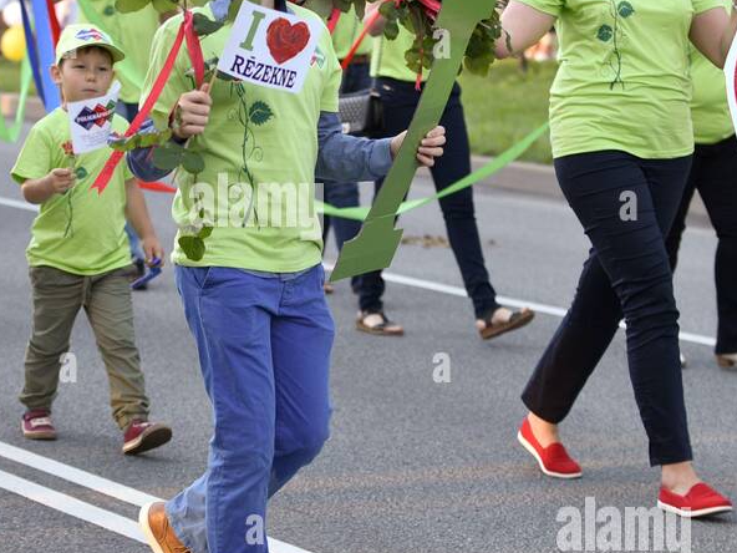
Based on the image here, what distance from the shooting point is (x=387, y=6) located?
17.1ft

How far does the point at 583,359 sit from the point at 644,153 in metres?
0.80

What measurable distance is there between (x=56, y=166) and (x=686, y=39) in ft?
7.17

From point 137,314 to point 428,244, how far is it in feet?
9.40

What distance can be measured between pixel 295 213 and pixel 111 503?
6.09 feet

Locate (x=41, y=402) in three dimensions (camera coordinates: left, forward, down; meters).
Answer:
(1.13, 7.49, 0.44)

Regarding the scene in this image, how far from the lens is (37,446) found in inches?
289

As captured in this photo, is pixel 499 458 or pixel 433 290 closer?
pixel 499 458

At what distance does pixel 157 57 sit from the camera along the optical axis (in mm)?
5178

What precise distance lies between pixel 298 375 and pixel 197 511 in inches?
18.8

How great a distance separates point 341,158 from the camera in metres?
5.33

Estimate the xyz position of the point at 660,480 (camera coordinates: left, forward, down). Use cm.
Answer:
(-94, 709, 66)

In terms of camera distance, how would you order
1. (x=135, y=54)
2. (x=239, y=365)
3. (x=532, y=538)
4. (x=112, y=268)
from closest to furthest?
(x=239, y=365)
(x=532, y=538)
(x=112, y=268)
(x=135, y=54)

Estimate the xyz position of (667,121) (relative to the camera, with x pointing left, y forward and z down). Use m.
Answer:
(-0.91, 6.68, -0.47)

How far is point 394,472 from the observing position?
23.3 feet

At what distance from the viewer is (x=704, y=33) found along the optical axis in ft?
22.0

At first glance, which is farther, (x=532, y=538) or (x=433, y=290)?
(x=433, y=290)

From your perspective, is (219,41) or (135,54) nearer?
(219,41)

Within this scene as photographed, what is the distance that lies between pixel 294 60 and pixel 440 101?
0.40 meters

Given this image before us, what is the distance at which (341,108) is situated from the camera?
18.6 feet

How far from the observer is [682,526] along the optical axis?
655cm

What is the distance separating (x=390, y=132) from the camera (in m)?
10.6

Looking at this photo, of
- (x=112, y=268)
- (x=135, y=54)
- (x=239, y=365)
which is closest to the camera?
(x=239, y=365)
